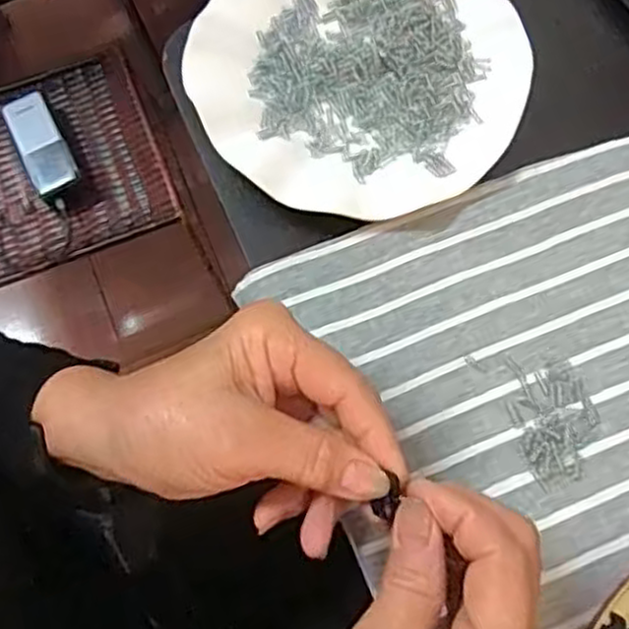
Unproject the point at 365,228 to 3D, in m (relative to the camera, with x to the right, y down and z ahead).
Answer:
(0.027, -0.047, 0.380)

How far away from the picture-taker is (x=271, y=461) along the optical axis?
0.282m

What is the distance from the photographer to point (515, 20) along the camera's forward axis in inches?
15.42

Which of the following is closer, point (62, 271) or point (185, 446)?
point (185, 446)

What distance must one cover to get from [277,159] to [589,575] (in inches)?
9.64

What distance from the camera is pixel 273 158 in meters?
0.382

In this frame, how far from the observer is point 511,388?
375mm

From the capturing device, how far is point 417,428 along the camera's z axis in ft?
1.214

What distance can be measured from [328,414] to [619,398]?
15.5 cm

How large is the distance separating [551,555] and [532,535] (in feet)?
0.274

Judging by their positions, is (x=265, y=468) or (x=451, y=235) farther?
(x=451, y=235)

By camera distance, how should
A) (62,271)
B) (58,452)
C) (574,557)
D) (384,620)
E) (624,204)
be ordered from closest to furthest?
(384,620), (58,452), (574,557), (624,204), (62,271)

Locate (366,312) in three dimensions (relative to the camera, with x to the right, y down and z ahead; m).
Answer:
(0.027, -0.004, 0.381)

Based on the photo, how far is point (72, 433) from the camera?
0.303 m

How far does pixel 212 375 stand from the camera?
0.285 metres

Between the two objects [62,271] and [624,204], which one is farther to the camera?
[62,271]

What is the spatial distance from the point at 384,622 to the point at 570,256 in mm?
212

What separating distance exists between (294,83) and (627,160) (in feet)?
0.629

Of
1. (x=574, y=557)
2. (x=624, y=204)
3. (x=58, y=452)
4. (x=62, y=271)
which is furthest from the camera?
(x=62, y=271)

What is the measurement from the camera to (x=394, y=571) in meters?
0.280

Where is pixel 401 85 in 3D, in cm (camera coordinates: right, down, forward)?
(5.0, -13.2, 40.0)

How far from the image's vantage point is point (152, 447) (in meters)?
0.284
